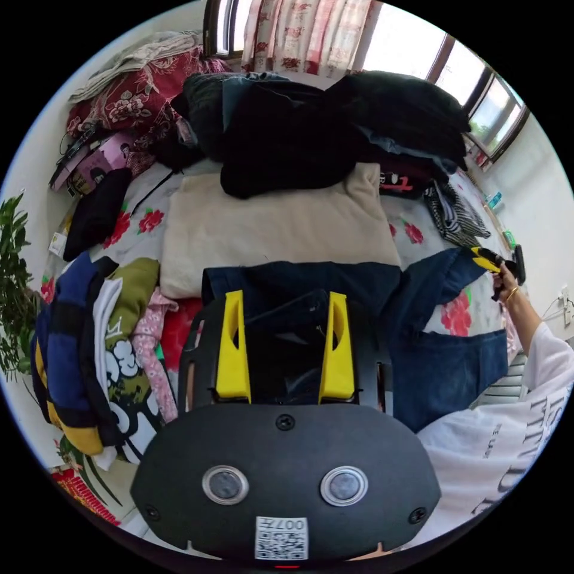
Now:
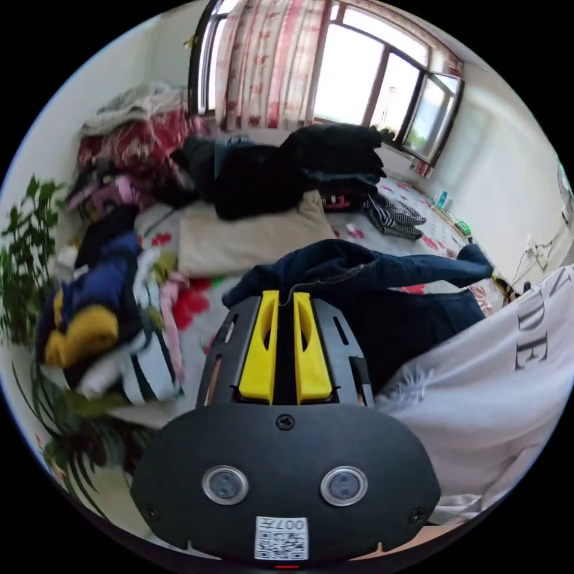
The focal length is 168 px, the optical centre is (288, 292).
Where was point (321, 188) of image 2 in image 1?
[383, 162]
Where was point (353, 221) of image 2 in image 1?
[411, 213]
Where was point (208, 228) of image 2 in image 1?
[209, 210]
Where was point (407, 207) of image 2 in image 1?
[474, 211]
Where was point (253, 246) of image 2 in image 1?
[272, 247]
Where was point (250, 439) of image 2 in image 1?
on the gripper
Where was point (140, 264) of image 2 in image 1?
[96, 315]
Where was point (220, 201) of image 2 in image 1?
[228, 166]
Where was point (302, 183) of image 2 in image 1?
[358, 149]
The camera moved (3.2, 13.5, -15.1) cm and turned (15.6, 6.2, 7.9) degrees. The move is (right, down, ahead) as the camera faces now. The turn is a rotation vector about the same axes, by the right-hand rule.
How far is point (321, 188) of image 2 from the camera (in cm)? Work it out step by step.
In image 1: (383, 162)
Lens distortion: too large to triangulate
Depth by eye ≈ 54.2 cm
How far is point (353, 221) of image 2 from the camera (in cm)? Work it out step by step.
In image 1: (411, 213)
Lens distortion: too large to triangulate
Depth by eye ≈ 67.3 cm
